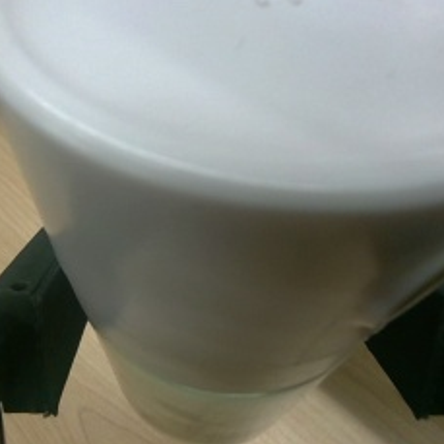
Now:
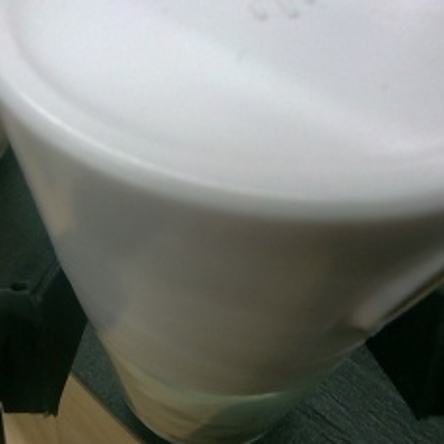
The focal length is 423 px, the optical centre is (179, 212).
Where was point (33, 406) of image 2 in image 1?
on the gripper
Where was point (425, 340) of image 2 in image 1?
on the gripper
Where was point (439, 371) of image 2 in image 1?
on the gripper
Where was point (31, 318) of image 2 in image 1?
on the gripper
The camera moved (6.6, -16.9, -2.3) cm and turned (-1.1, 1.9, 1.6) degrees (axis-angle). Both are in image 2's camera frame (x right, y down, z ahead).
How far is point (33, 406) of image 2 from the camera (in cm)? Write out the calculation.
In image 1: it moves with the camera, so can't triangulate
Depth ≈ 7.4 cm
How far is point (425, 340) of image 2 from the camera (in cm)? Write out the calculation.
In image 1: it moves with the camera, so can't triangulate
Depth ≈ 7.2 cm
